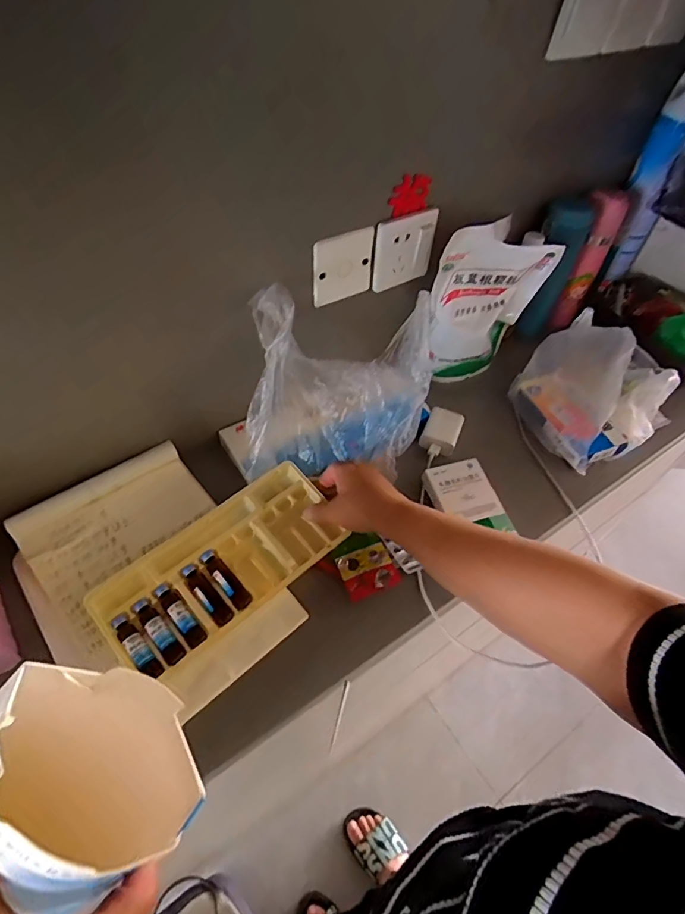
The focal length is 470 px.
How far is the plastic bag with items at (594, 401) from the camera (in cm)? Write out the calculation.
Endpoints: (538, 345), (646, 441)
Physical size ~ 19.3 cm
Apparent size = sqrt((646 - 538)**2 + (441 - 345)**2) = 144 px
Depth = focal length * physical size / apparent size = 470 * 19.3 / 144 = 63.0 cm
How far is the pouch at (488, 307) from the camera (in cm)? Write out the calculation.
Endpoints: (531, 243), (437, 382)
Physical size ~ 22.8 cm
Apparent size = sqrt((531 - 437)**2 + (382 - 243)**2) = 168 px
Depth = focal length * physical size / apparent size = 470 * 22.8 / 168 = 63.8 cm
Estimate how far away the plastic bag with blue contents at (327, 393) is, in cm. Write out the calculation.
Endpoints: (273, 284), (273, 468)
Physical size ~ 20.5 cm
Apparent size = 468 - 284 = 184 px
Depth = focal length * physical size / apparent size = 470 * 20.5 / 184 = 52.4 cm
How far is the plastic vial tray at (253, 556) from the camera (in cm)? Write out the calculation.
Endpoints: (112, 649), (322, 496)
Physical size ~ 26.9 cm
Apparent size = sqrt((322 - 112)**2 + (649 - 496)**2) = 260 px
Depth = focal length * physical size / apparent size = 470 * 26.9 / 260 = 48.6 cm
